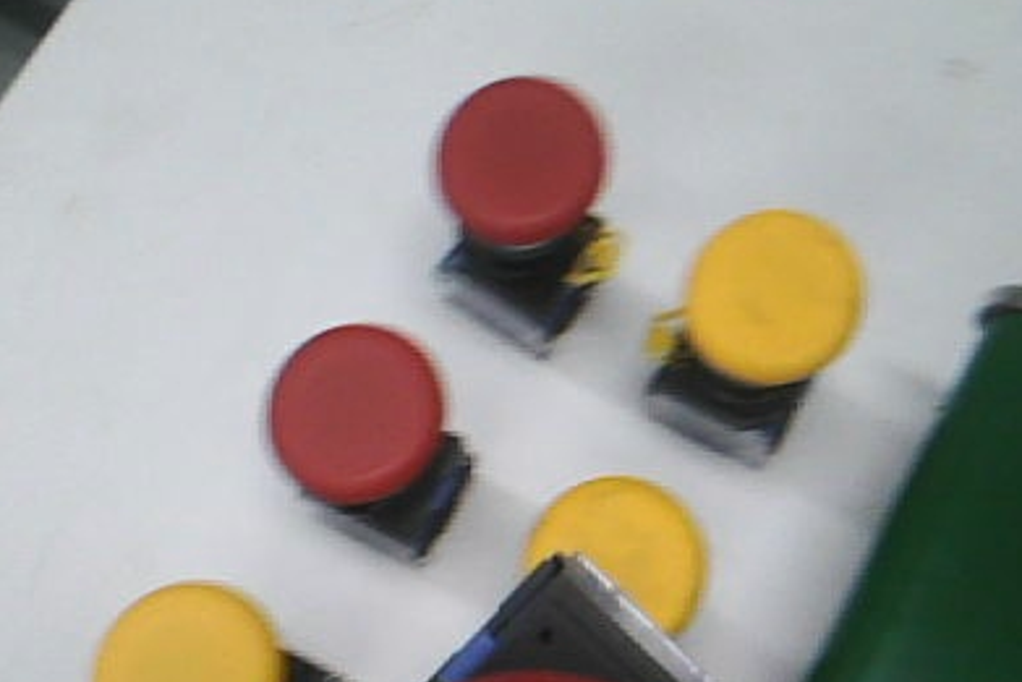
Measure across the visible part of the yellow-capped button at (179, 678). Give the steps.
True span ≈ 3.8 cm
Endpoints: (95, 678), (286, 678)
Span in pixels = 286 − 95 = 191 px
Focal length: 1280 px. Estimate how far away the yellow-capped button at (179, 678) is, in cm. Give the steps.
Distance = focal length × true span / span in pixels = 1280 × 3.8 / 191 = 25.5 cm
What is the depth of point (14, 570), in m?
0.34
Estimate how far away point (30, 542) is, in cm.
34.1
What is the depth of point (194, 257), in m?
0.36
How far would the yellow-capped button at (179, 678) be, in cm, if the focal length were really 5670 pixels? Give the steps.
Distance = focal length × true span / span in pixels = 5670 × 3.8 / 191 = 112.8 cm
